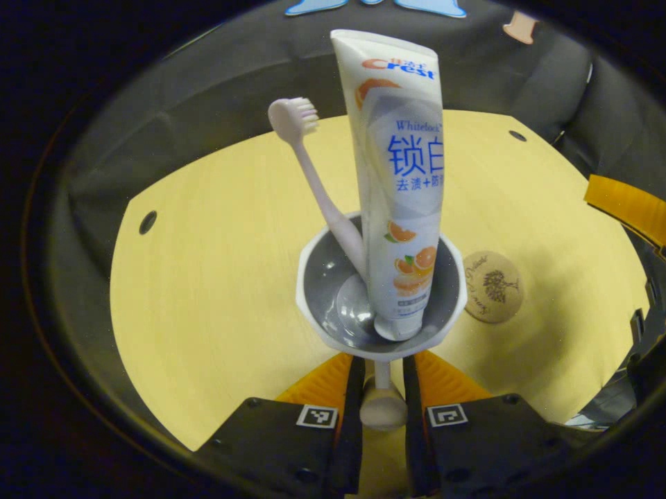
Between the spot at (513,357) and the light wooden table @ (210,277), the one more in the foreground is the spot at (513,357).
Checking the round wooden coaster @ (496,287) against the spot at (275,215), the farther from the camera turns out to be the spot at (275,215).
The z-distance from the camera to the spot at (214,324) is 25 centimeters.
The z-distance from the camera to the spot at (257,338) is 24 centimeters.
Comparing the spot at (234,123) and the spot at (515,328), the smaller distance from the camera belongs to the spot at (515,328).
